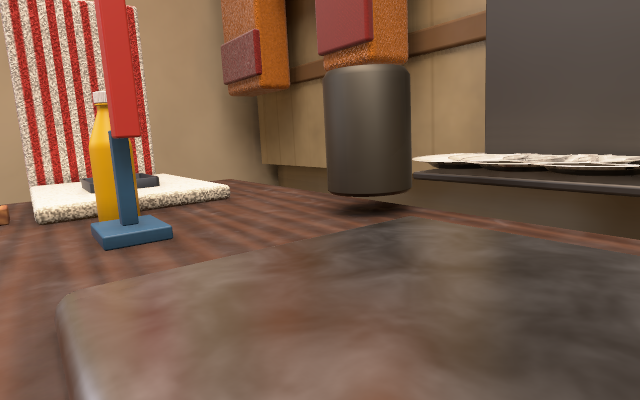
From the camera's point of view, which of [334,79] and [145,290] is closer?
[145,290]

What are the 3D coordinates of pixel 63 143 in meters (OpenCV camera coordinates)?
(-0.641, -0.141, 1.057)

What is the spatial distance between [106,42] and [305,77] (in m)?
1.302

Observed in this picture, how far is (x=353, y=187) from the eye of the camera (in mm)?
597

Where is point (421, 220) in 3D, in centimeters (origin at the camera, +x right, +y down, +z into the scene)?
(10.8, 2.2, 44.8)

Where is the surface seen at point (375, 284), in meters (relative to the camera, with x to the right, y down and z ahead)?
(0.036, 0.054, 0.271)

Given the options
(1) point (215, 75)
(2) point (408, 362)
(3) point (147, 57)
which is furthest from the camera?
(1) point (215, 75)

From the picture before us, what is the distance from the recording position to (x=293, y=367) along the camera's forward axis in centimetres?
18.0

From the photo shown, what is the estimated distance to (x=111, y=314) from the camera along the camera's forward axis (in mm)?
246

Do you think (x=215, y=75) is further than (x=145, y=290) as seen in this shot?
Yes

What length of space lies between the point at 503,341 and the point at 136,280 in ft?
0.795

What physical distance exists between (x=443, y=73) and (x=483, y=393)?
1.147 metres

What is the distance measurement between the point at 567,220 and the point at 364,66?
2.585ft

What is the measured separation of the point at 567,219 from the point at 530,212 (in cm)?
9.6

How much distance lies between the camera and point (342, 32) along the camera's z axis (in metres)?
1.168

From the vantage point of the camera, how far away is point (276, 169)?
2253 millimetres

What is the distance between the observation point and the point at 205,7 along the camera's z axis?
1954 millimetres

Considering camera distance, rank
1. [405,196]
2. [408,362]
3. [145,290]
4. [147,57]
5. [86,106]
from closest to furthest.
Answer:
1. [408,362]
2. [145,290]
3. [86,106]
4. [405,196]
5. [147,57]

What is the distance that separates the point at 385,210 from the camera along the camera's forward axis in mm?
649

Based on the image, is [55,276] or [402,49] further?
[402,49]

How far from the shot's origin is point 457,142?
1.175 meters

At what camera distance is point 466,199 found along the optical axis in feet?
4.287

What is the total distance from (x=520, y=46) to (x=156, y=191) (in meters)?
0.760
